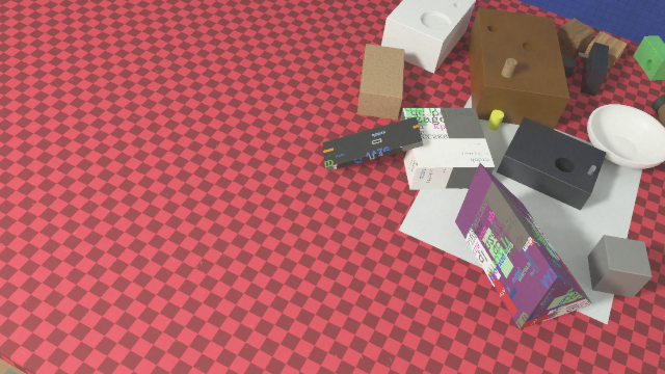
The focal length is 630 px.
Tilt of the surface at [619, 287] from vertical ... 0°
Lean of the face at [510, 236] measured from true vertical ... 0°
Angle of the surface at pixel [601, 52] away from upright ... 90°
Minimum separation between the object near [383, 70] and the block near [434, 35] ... 1.1 in
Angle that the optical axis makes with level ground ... 50°
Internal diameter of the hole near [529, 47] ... 0.9 in
